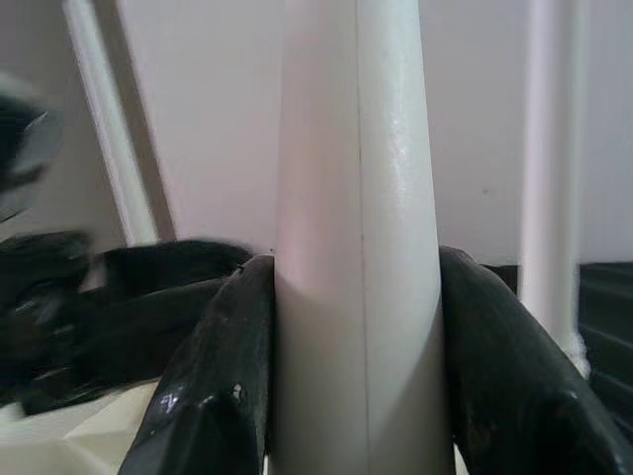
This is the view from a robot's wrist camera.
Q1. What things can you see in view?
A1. White poles, black gripper fingers, blurry black machinery, pale wall

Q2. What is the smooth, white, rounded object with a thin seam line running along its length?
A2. It is a white cylindrical pole or tube held between my gripper's fingers.

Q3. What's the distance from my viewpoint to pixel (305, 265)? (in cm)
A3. 7.4

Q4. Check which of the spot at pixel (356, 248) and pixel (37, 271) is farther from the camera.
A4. pixel (37, 271)

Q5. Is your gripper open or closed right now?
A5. Closed around an object

